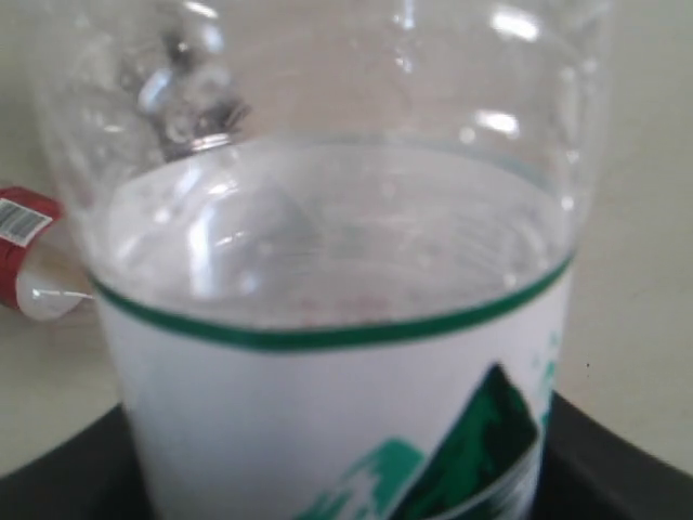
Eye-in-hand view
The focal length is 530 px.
Please identify which of the red-label bottle near <22, 233> and point <691, 77> is nearest the camera. Answer: Closer: the red-label bottle near <22, 233>
Would you say point <682, 308> is behind point <605, 61>, depth-wise, from the camera's view? Answer: No.
depth from camera for point <55, 283> Answer: It's 26.9 cm away.
Which one is more in the foreground, point <644, 161> or point <658, 365>? Answer: Point <658, 365>, I think.
